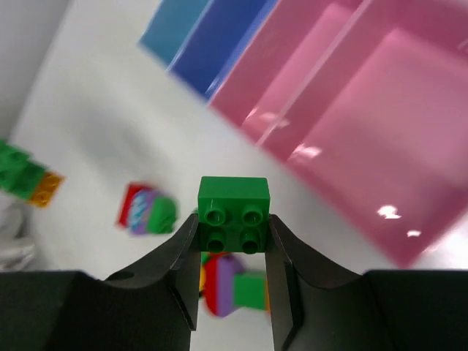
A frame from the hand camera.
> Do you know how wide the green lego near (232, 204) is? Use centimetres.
3.0 centimetres.
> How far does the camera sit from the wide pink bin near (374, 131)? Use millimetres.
272 millimetres.
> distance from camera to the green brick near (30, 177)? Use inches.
9.3 inches.
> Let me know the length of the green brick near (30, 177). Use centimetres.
3.0 centimetres.
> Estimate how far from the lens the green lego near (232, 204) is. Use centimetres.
12.5 centimetres.
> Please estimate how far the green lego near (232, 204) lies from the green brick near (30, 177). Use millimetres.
205 millimetres.
